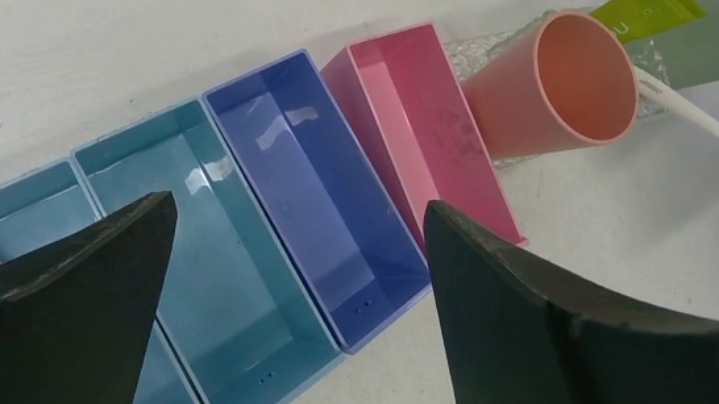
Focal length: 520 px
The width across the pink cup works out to 10.4 centimetres.
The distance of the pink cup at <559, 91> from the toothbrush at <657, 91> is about 9.5 centimetres.
